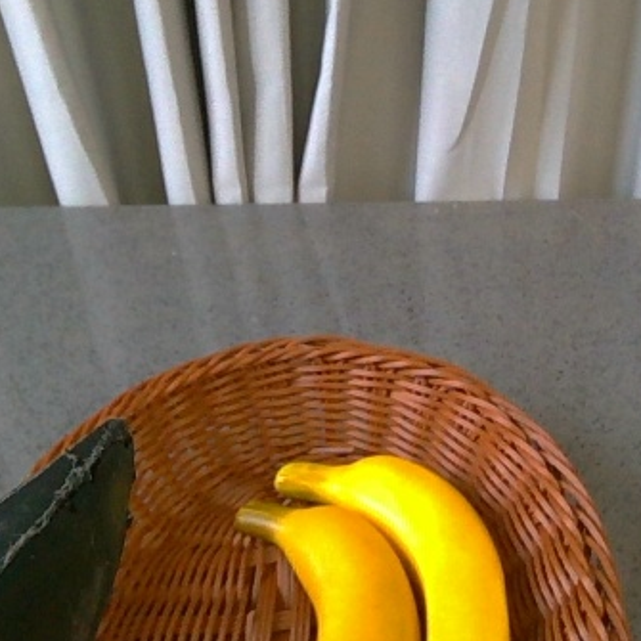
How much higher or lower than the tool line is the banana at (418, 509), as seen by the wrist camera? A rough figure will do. 173 mm down.
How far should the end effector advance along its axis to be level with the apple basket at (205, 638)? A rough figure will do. 116 mm.
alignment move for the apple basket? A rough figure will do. 82 mm to the left, then 212 mm down.
